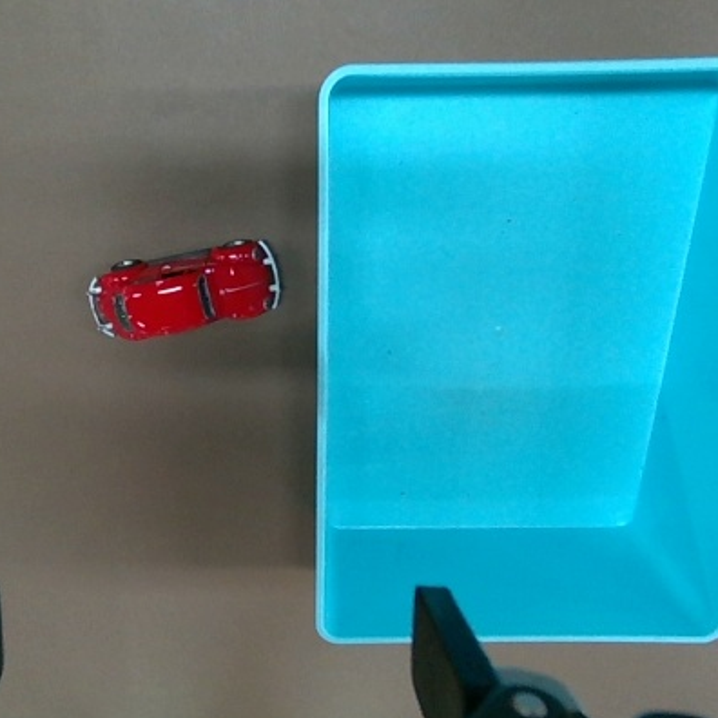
1. If this image were displayed normally, would the toy at pixel x=189, y=291 show up on the right or left half?
A: left
B: right
A
2. If the box at pixel x=492, y=327 gets towed away from the middle of the image, which side goes last, right or left?
A: right
B: left
B
